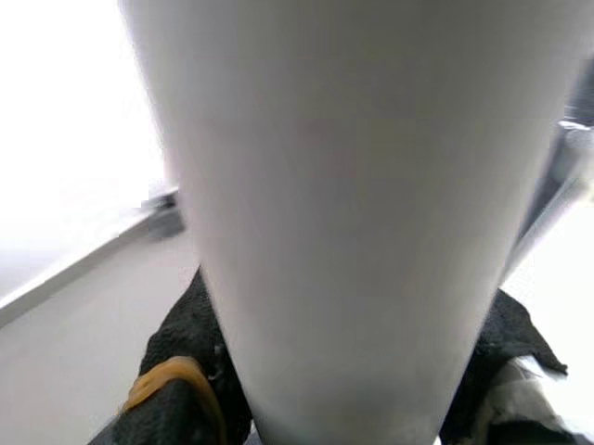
Relative to the camera, the leg at column 343, row 212 sits at a depth of 4 cm.
A straight line from point column 277, row 250 to the leg at column 343, row 212 would be 1 cm long.
Between point column 174, row 318 and point column 280, row 17, the nearer to the camera turns out to be point column 280, row 17.
The range from the camera to point column 277, row 250 is 5 cm.
As far as I can tell, point column 229, row 203 is 5 cm from the camera.
Point column 460, row 200 has a depth from the camera of 4 cm.
Point column 264, row 84 has a depth from the camera of 4 cm.
Between point column 460, row 200 and point column 280, row 17, the distance is 3 cm.
